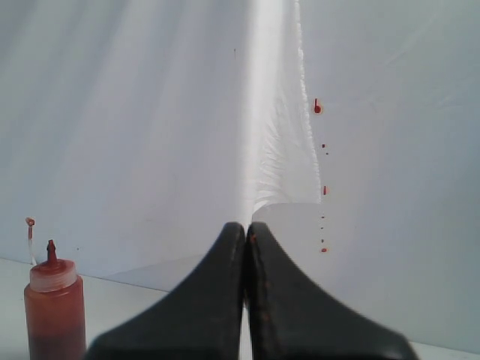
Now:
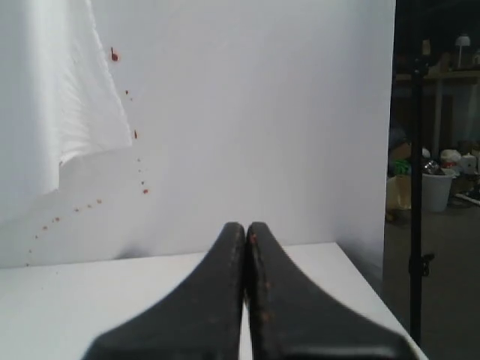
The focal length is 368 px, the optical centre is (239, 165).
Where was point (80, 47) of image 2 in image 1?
[286, 99]
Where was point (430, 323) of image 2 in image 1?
out of view
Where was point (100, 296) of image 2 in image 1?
hidden
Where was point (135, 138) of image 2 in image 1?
[324, 194]
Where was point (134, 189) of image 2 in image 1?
[313, 245]
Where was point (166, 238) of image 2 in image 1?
hidden
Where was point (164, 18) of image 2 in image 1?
[379, 70]
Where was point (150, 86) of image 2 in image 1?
[349, 141]
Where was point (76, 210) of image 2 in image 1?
hidden
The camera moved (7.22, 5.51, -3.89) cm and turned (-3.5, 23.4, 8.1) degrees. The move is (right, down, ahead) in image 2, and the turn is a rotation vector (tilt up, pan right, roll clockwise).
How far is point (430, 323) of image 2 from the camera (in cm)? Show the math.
In image 1: out of view, so can't triangulate
Depth by eye ≈ 174.7 cm
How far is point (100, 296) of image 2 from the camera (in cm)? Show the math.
In image 1: hidden, so can't triangulate
Depth by eye ≈ 60.5 cm
